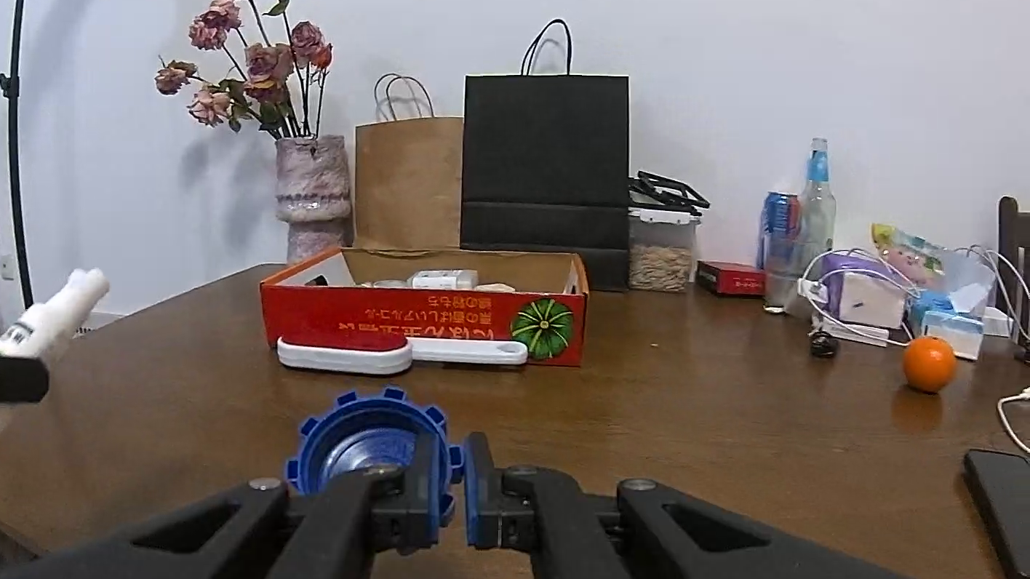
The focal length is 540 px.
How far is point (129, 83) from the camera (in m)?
1.054
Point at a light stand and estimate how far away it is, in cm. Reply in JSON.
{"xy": [13, 86], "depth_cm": 73.5}
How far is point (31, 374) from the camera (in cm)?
14.6
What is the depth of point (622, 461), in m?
0.343
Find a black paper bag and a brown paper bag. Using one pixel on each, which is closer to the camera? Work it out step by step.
Black paper bag: pixel (547, 164), depth ≈ 77.8 cm
Brown paper bag: pixel (409, 185), depth ≈ 88.7 cm
Compare the depths: 77.8 < 88.7
Answer: black paper bag
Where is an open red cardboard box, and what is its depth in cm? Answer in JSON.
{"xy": [427, 313], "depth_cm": 51.3}
